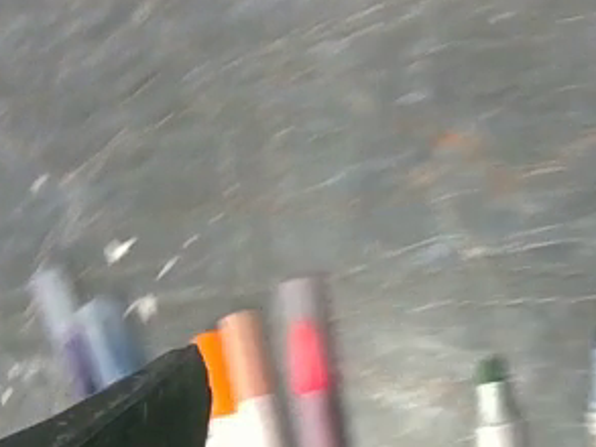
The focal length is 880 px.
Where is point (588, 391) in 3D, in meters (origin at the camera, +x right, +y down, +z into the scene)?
(0.092, 0.053, 0.266)

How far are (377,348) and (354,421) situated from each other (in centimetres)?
2.6

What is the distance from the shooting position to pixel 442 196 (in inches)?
11.60

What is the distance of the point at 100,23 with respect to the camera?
0.364m

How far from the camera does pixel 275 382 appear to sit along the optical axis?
315mm

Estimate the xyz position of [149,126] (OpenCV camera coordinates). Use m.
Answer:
(-0.053, -0.036, 0.350)

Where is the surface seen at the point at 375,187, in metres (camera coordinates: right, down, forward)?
(0.028, -0.012, 0.306)

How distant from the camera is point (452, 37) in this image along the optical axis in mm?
299

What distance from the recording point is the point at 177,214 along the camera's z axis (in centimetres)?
34.0

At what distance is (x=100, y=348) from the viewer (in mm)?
339

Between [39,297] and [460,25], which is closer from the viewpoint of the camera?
[460,25]

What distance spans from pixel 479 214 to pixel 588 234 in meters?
0.037

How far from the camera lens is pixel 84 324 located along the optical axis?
0.346m

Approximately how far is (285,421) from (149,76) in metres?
0.140

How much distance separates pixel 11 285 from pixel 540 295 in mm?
211

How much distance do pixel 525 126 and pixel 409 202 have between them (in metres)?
0.047

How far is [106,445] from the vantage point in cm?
11.1

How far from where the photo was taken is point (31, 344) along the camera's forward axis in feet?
1.197

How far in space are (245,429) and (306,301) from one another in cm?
4.9
